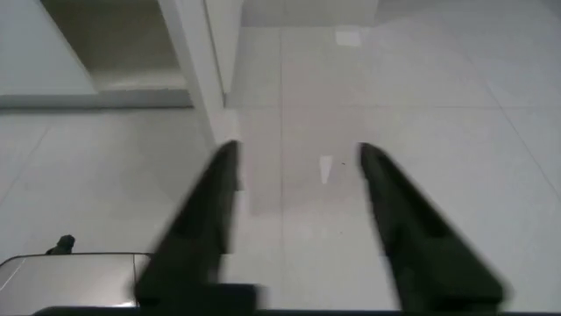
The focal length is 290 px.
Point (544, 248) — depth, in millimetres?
725
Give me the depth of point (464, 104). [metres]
1.010
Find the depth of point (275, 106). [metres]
0.991
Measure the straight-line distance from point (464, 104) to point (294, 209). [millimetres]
736
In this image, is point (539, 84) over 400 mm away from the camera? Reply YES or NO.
YES.
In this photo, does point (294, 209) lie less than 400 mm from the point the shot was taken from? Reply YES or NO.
NO.
